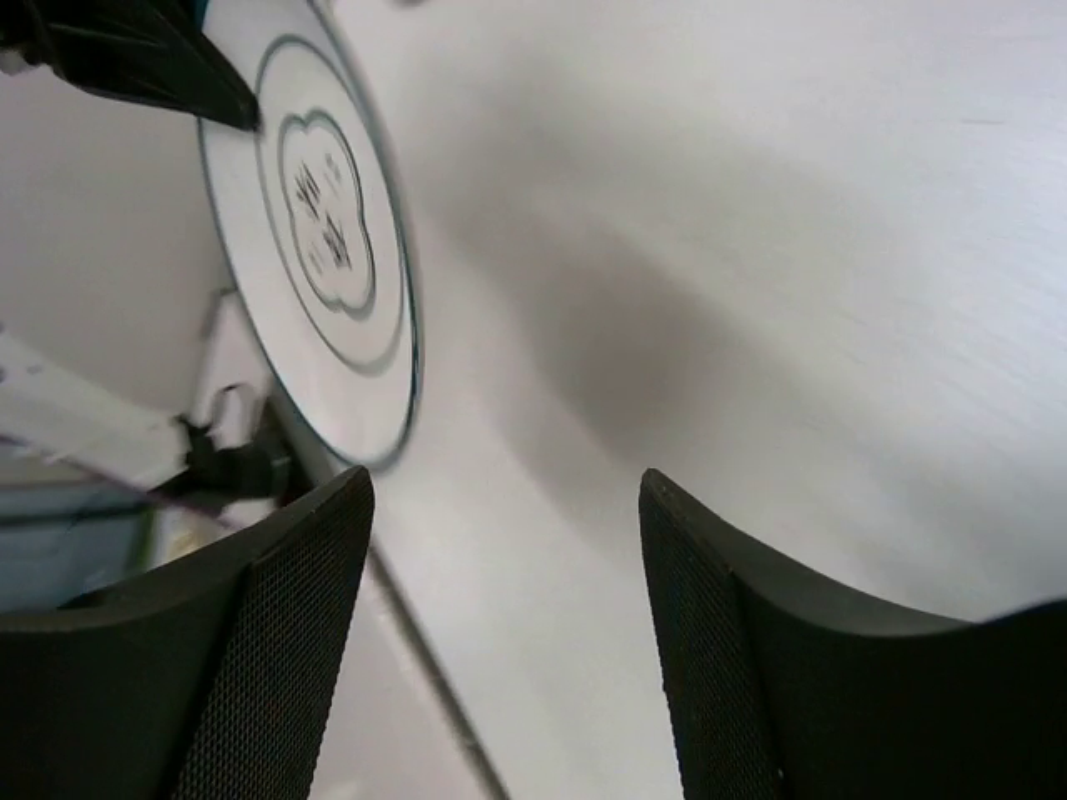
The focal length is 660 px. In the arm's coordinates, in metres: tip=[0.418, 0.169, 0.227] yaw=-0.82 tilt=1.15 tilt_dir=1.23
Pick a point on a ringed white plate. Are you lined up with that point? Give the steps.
Ringed white plate: at (305, 199)
Spot straight below the gripper: (855, 468)
Error right in the image: about -0.122 m
Error up in the image: about 0.101 m
Image right, in the arm's axes = (cos(yaw), sin(yaw)) = (cos(-0.82), sin(-0.82)) = (0.682, -0.731)
Image up, in the arm's axes = (-sin(yaw), cos(yaw)) = (0.731, 0.682)
Move = error right * image right + error up * image up = -0.122 * (0.682, -0.731) + 0.101 * (0.731, 0.682) = (-0.009, 0.158) m
New position = tip + move = (0.418, 0.169) + (-0.009, 0.158) = (0.409, 0.327) m
Distance to move = sqrt((-0.009)^2 + 0.158^2) = 0.158 m
Lined up (within 0.02 m)? 0.158 >= 0.02, so no
